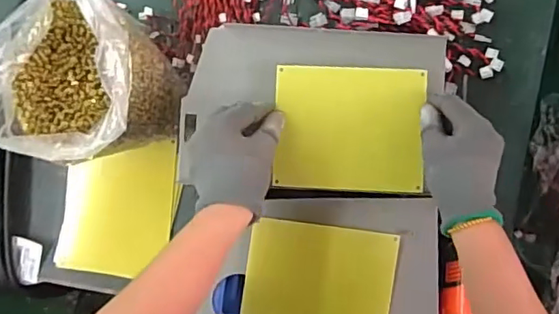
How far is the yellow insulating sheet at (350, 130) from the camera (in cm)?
55.3
